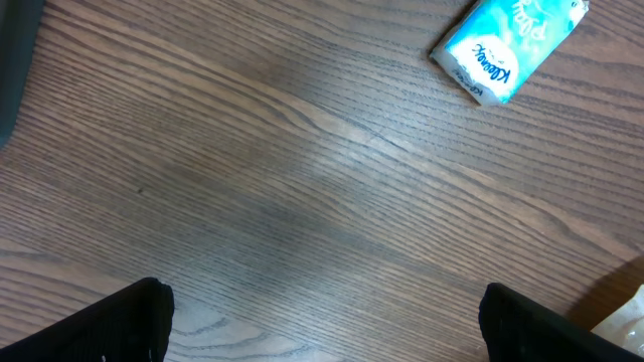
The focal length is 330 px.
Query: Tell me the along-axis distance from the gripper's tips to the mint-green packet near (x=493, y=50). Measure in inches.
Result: Roughly 5.2 in.
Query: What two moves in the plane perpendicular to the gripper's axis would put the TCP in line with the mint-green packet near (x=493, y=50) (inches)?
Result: The gripper should go 3.9 in right and 2.3 in up.
